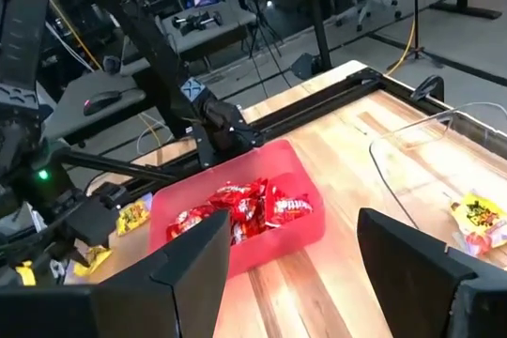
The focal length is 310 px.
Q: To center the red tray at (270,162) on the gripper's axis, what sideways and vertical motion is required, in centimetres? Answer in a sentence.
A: Aligning the claw with the red tray at (270,162) in the tool frame takes 1.0 centimetres left and 12.6 centimetres down.
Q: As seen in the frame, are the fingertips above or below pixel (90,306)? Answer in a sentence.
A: The fingertips appear above pixel (90,306) in the frame.
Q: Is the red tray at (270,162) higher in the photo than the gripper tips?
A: Yes.
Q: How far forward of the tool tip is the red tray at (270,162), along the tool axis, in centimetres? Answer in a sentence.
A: The approach depth from the fingertips to the red tray at (270,162) is about 41.8 centimetres.
